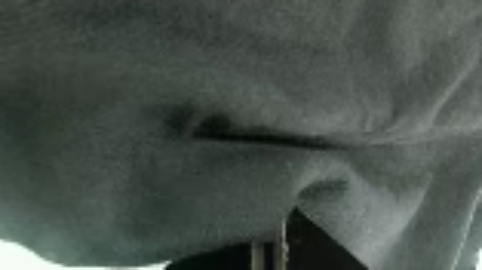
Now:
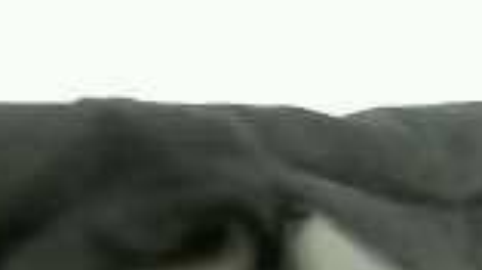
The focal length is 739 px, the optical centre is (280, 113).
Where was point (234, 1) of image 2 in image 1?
out of view
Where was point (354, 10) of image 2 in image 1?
out of view
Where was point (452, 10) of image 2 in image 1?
out of view
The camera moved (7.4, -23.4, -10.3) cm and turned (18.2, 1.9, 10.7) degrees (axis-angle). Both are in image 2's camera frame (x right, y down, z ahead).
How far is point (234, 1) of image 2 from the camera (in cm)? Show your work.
Same point in image 1: out of view, so can't triangulate
Depth by eye ≈ 21.7 cm
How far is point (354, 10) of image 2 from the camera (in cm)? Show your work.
Same point in image 1: out of view, so can't triangulate
Depth by eye ≈ 25.2 cm
